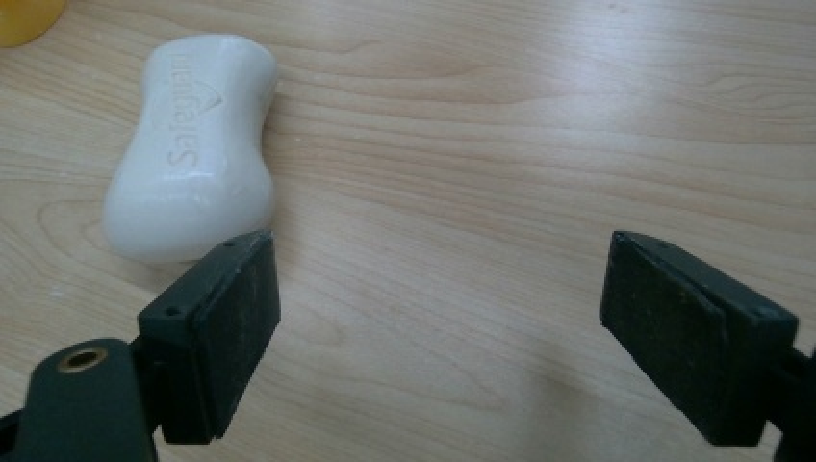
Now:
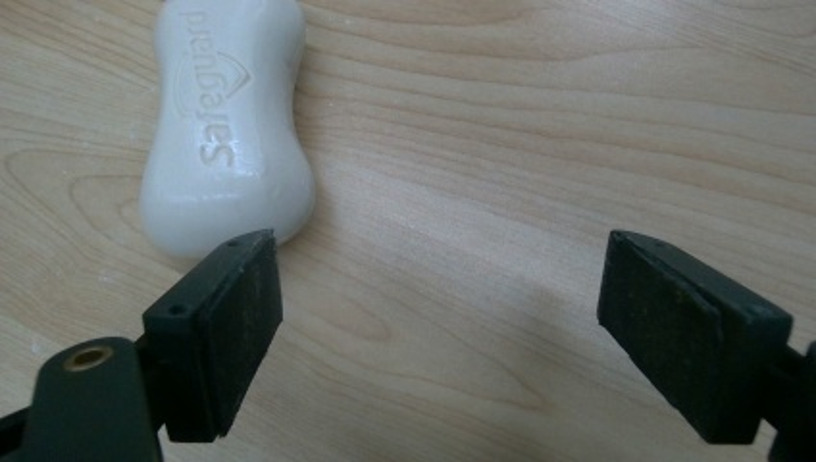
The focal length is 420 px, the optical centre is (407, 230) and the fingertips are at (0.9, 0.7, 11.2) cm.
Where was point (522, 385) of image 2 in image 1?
[479, 386]
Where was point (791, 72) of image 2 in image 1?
[696, 110]
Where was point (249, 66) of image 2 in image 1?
[222, 92]
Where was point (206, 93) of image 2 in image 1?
[181, 111]
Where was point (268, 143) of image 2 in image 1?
[233, 151]
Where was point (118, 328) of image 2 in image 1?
[61, 340]
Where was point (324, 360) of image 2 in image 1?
[272, 366]
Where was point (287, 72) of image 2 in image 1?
[258, 104]
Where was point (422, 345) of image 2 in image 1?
[376, 349]
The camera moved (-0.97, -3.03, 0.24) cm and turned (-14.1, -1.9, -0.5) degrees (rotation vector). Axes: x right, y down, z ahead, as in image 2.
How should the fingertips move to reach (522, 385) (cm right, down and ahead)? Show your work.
Match in image 1: (479, 386)
Lens distortion: small
Without the rotation = (479, 386) rotated by (14.1, 1.9, 0.5) degrees = (488, 277)
Disparity in y = 277 − 385 = -108 px
Pixels from centre = 277 − 230 = 47 px
Depth = (focal length × move down − pixels from centre × move ahead) / disparity = (420 × (-3.03) − 47 × 0.24) / (-108) = (-1272.6 − 11.28) / (-108) = -1283.88 / (-108) = 11.9 cm
Right of the camera = (x − centre x) × depth / focal length = (522 − 407) × 11.9 / 420 = 3.3 cm
Down from the camera = (y − centre y) × depth / focal length = (385 − 230) × 11.9 / 420 = 4.4 cm
Offset = (right, down, depth) − fingertips = (3.3, 4.4, 11.9) − (0.9, 0.7, 11.2) = (2.4, 3.7, 0.7) cm
Is that point where the fingertips would close? no
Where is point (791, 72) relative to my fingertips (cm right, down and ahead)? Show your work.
Match in image 1: (696, 110)
Lens distortion: small
Without the rotation = (696, 110) rotated by (14.1, 1.9, 0.5) degrees = (753, -15)
Disparity in y = -15 − 72 = -87 px
Pixels from centre = -15 − 230 = -245 px
Depth = (focal length × move down − pixels from centre × move ahead) / disparity = (420 × (-3.03) − (-245) × 0.24) / (-87) = (-1272.6 − (-58.8)) / (-87) = -1213.8 / (-87) = 14.0 cm
Right of the camera = (x − centre x) × depth / focal length = (791 − 407) × 14.0 / 420 = 12.8 cm
Down from the camera = (y − centre y) × depth / focal length = (72 − 230) × 14.0 / 420 = -5.3 cm
Offset = (right, down, depth) − fingertips = (12.8, -5.3, 14.0) − (0.9, 0.7, 11.2) = (11.9, -6.0, 2.8) cm
Is that point where the fingertips would close? no
